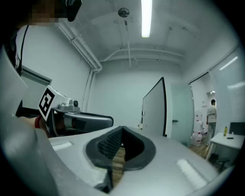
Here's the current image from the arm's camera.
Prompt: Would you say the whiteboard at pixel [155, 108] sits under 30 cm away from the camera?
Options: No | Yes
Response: No

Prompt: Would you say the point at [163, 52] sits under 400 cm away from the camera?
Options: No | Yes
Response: Yes

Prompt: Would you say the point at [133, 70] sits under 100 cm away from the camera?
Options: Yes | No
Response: No

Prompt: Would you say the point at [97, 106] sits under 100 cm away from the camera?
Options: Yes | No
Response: No

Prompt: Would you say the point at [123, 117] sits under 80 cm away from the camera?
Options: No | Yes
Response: No

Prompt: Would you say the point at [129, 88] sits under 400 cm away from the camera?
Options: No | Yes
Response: Yes

